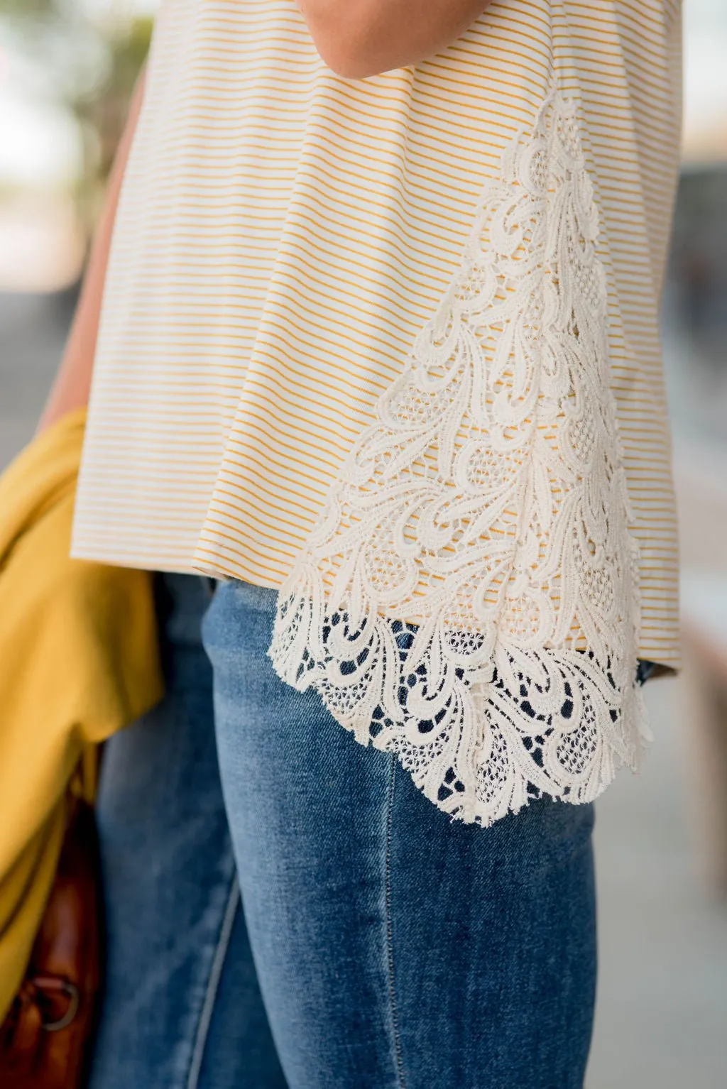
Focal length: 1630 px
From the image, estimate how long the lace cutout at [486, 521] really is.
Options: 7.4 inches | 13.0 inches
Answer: 13.0 inches
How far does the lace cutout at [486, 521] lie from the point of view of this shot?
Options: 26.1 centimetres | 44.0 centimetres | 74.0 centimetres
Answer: 74.0 centimetres
